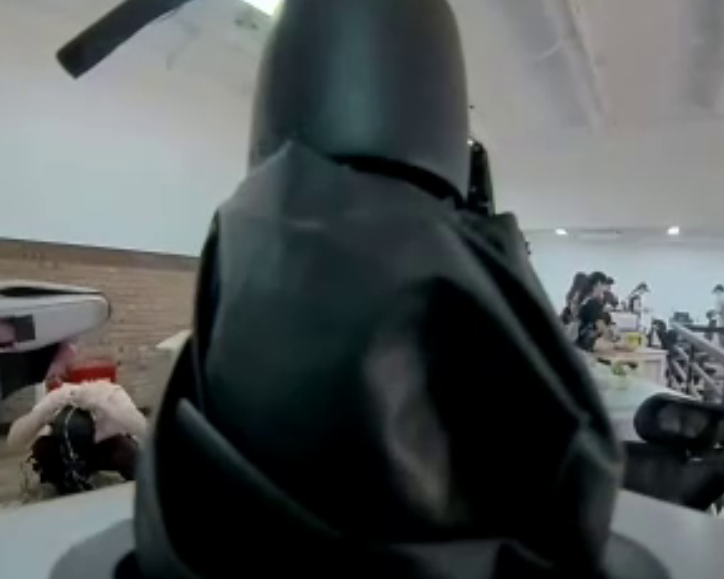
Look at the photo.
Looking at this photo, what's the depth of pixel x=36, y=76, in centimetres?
186.3 centimetres
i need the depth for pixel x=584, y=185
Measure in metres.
4.154 metres
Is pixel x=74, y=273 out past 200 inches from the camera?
no
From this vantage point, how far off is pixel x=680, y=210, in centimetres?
348.3 centimetres
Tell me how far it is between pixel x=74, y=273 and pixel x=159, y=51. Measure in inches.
72.9 inches
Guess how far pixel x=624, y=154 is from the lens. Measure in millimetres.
3797 millimetres
